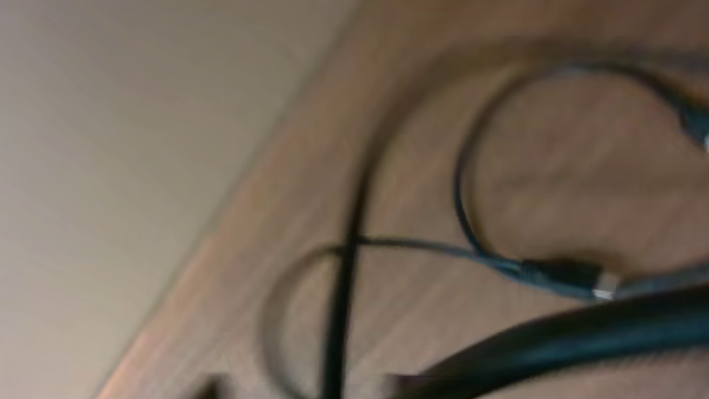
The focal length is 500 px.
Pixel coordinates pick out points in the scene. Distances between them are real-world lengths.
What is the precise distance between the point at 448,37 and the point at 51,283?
1.431 ft

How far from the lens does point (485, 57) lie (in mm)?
385

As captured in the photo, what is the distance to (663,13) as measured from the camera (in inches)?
12.42

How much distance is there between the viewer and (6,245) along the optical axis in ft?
1.403

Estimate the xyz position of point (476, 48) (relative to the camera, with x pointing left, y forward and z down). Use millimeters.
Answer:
(-91, 393, -114)

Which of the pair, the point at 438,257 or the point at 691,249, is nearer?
the point at 691,249

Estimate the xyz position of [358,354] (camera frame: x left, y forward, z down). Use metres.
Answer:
(-0.002, 0.367, 0.114)

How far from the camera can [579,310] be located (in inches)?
11.11

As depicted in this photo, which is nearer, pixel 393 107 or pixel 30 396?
pixel 393 107

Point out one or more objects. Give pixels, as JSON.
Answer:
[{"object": "loose cables", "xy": [551, 268]}]

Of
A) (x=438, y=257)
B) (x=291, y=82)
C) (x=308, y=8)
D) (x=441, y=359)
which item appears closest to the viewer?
(x=441, y=359)

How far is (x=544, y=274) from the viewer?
305mm

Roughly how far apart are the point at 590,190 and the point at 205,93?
1.083 ft

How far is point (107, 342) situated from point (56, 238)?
15.9 centimetres

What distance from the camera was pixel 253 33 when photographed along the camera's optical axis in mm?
455

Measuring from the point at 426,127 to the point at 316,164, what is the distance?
0.372ft

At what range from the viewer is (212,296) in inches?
19.46

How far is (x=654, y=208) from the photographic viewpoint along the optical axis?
0.927ft
